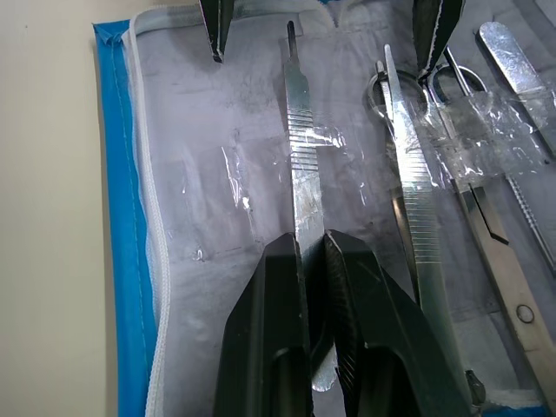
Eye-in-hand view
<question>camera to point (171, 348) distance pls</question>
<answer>About 0.094 m.</answer>
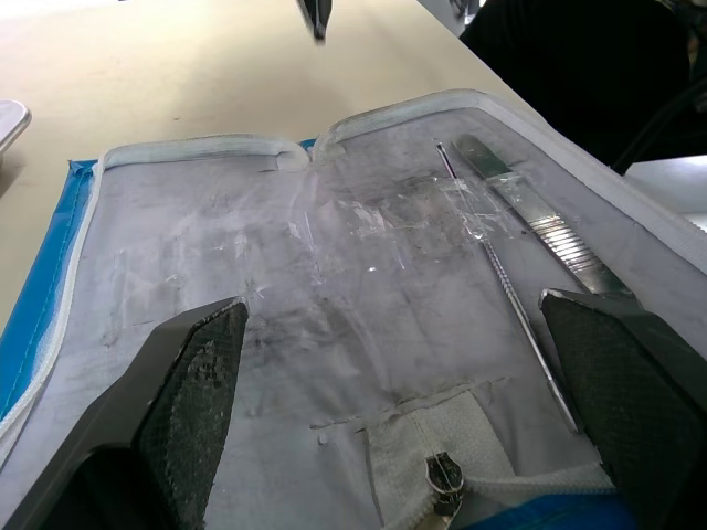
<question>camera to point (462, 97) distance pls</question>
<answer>About 0.187 m.</answer>
